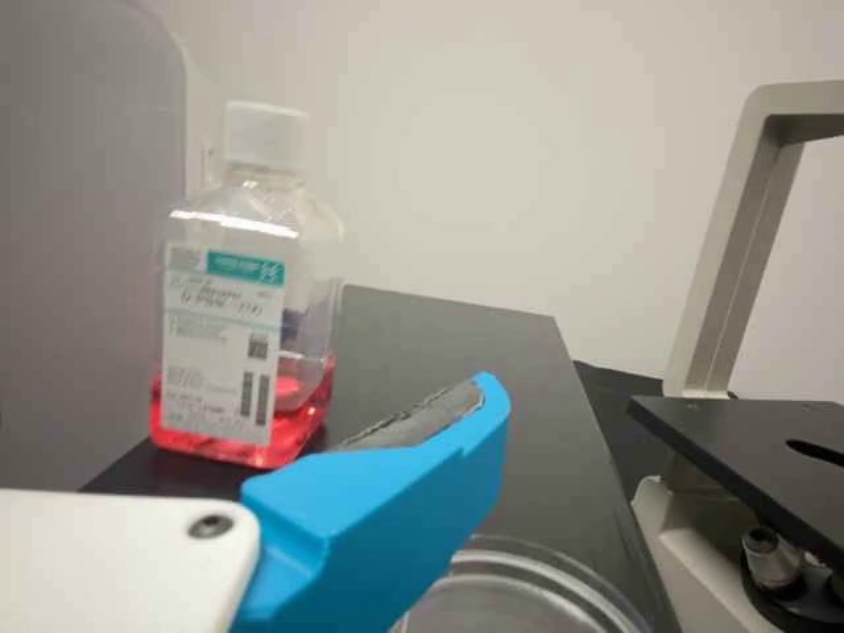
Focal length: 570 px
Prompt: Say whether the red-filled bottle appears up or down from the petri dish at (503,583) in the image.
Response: Up.

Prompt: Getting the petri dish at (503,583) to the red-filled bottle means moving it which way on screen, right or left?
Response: Left.

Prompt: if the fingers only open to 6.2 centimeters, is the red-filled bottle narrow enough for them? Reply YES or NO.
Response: NO.

